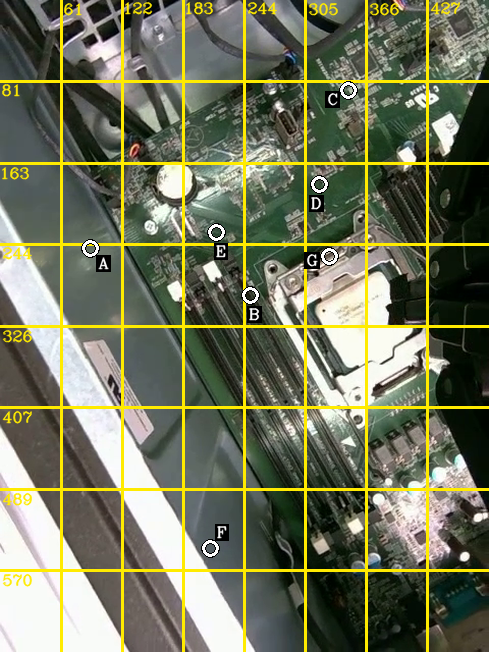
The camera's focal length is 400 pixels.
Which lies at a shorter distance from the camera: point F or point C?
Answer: point F
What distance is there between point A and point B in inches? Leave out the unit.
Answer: 3.4
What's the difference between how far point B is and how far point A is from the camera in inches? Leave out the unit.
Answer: 2.3
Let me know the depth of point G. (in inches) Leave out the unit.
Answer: 8.4
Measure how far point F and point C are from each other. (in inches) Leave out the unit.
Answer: 9.1
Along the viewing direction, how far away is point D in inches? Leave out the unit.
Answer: 8.7
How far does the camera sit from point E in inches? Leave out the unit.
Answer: 8.6
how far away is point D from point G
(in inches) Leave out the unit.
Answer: 1.6
